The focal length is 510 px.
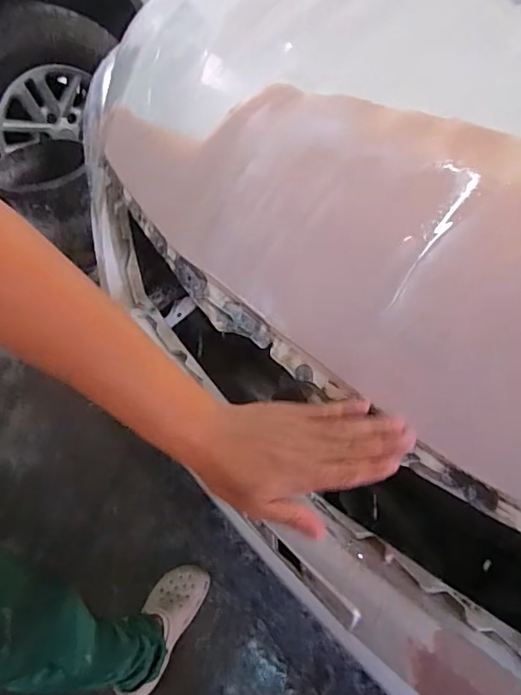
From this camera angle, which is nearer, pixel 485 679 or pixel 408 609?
pixel 485 679

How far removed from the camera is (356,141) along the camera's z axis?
0.55 meters

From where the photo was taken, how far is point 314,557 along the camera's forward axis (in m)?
0.64

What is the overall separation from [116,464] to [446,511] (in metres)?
1.07

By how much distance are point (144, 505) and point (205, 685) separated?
0.49 metres

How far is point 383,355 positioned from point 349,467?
0.11m

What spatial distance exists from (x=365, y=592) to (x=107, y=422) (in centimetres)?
119.7

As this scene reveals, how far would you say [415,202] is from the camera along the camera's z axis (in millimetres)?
484

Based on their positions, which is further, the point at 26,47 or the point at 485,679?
the point at 26,47

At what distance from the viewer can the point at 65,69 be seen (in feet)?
6.46

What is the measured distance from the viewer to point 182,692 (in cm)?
111.5

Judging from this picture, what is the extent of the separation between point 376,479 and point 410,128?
0.36 m

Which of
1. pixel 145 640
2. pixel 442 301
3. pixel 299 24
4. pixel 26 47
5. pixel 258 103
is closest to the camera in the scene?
pixel 442 301

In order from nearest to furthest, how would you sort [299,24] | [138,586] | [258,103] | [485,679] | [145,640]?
[485,679] → [258,103] → [299,24] → [145,640] → [138,586]

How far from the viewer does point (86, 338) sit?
1.247 ft

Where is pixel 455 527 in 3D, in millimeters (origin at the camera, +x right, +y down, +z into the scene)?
(287, 262, 707)

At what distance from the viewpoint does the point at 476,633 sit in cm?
50.3

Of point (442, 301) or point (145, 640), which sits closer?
point (442, 301)

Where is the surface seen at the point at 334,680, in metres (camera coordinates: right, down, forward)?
(0.168, 0.729, 1.075)

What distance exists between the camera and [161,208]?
0.68 metres

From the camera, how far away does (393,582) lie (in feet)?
1.85

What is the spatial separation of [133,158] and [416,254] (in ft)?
1.52

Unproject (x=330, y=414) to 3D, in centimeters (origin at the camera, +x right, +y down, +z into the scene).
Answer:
(6.4, 5.9, 44.2)
